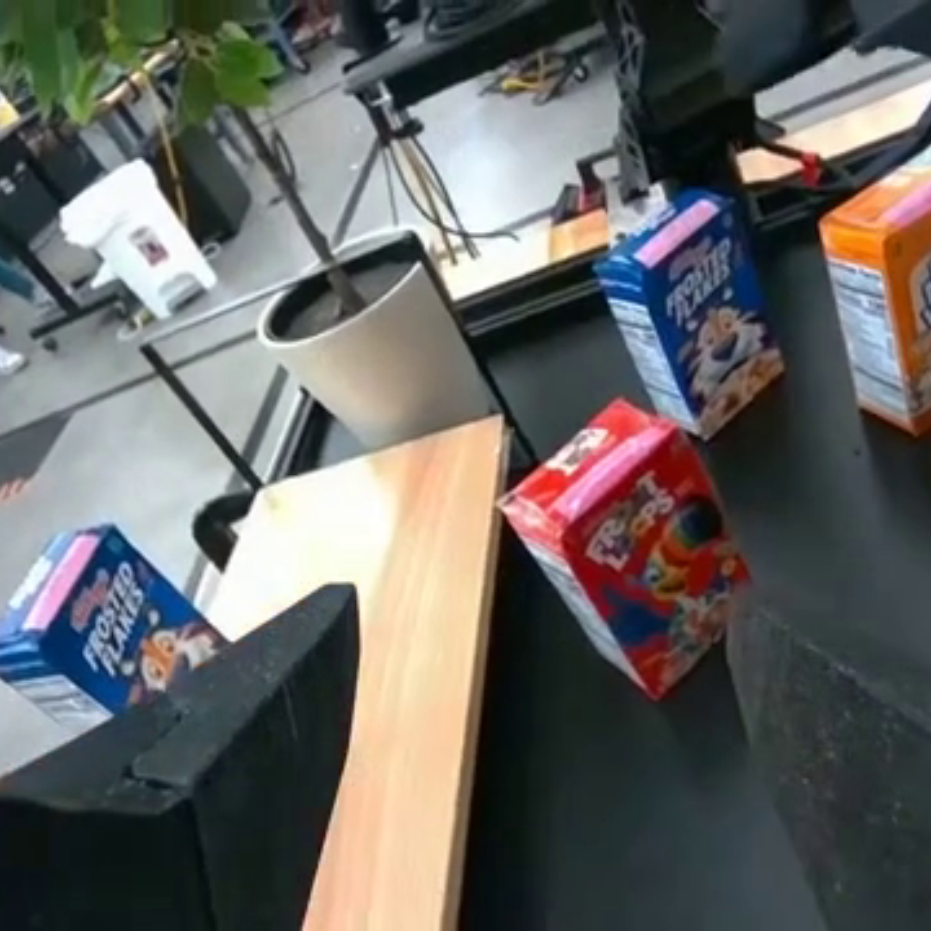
Is the orange box seen at (x=919, y=236)'s pixel x-coordinate greater than half the image width? yes
Which half of a non-mirrored copy of this photo contains the red box seen at (x=614, y=508), right or left? right
